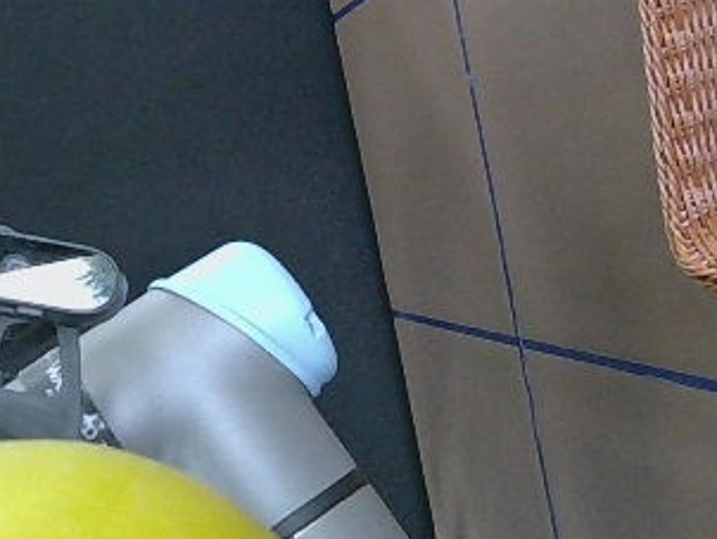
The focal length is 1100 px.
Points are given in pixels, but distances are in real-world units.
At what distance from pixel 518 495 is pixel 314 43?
64.5 cm

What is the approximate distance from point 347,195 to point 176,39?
0.306 m

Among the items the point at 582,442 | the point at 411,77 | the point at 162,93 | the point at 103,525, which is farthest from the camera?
the point at 162,93

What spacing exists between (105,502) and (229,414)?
0.342 m

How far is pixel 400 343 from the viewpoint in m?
1.481

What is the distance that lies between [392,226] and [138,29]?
0.416 m

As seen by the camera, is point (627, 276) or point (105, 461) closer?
point (105, 461)

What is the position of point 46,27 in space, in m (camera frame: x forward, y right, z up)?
(1.375, -0.398, 0.310)

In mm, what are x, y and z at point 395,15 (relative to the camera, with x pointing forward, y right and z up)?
(1227, 40, 281)

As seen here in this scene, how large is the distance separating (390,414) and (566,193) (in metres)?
0.636

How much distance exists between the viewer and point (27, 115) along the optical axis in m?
1.377

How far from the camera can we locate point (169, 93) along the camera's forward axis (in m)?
1.421

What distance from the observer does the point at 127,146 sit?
141.2 centimetres

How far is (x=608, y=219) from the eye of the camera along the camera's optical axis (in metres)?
0.890

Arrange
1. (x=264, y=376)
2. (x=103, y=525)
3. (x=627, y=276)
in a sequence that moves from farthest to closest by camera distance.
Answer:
1. (x=627, y=276)
2. (x=264, y=376)
3. (x=103, y=525)

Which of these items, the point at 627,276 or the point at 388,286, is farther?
the point at 388,286

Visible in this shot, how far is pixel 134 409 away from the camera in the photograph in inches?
17.42

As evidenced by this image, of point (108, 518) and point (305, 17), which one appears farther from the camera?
point (305, 17)

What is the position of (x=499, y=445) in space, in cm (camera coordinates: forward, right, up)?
(121.4, 15.2, -19.1)

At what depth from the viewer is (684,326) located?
2.694 feet

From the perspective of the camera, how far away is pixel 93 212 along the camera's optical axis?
1.407m

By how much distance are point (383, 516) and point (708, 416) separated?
42.4 cm

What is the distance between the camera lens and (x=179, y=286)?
47.1 centimetres
